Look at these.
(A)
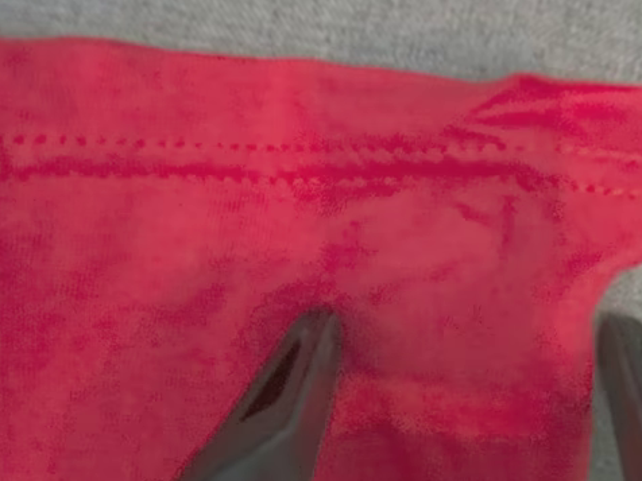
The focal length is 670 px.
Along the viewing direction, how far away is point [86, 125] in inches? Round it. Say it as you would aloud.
five inches
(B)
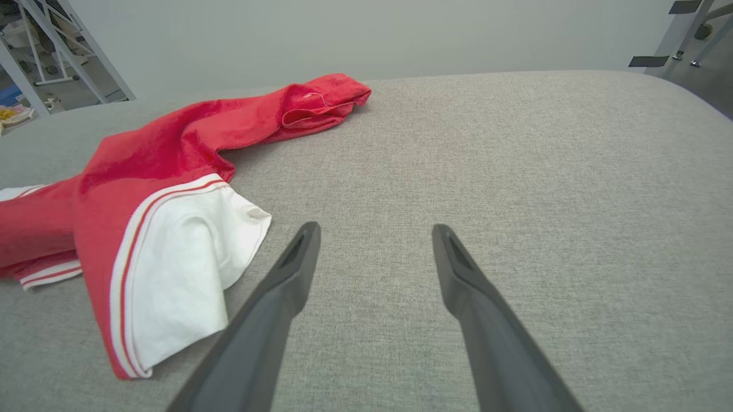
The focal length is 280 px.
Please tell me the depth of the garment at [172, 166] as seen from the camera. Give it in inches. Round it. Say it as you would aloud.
ten inches
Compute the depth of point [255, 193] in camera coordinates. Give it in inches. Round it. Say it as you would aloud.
nine inches
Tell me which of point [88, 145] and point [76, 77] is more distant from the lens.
point [76, 77]
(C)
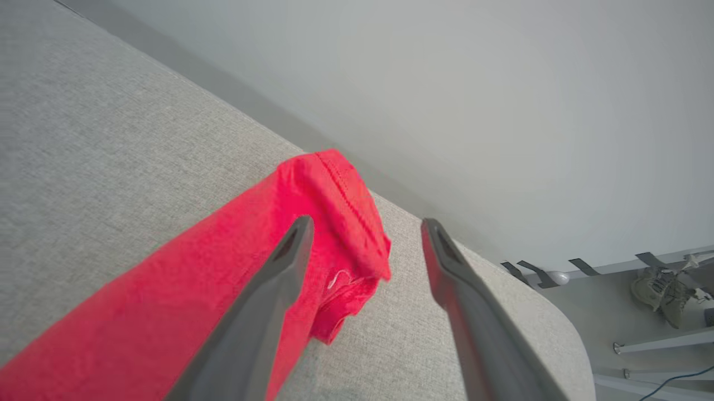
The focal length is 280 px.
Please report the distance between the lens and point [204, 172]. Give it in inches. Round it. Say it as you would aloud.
eight inches
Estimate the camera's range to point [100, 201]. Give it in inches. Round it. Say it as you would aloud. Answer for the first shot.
five inches
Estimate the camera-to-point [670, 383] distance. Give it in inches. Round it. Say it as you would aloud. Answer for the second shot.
five inches
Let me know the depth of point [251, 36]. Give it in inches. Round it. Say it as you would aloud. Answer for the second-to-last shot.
twenty-two inches
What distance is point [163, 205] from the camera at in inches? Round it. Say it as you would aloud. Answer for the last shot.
seven inches
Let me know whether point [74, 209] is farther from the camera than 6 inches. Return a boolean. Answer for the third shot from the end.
false
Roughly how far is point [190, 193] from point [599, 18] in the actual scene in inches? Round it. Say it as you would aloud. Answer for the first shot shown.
three inches
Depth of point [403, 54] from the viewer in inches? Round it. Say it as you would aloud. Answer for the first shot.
five inches
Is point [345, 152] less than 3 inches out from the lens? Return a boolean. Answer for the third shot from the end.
false
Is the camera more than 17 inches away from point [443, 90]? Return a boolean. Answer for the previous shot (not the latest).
false
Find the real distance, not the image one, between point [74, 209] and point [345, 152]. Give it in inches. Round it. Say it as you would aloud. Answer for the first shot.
two inches
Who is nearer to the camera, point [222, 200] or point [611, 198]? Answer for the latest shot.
point [222, 200]
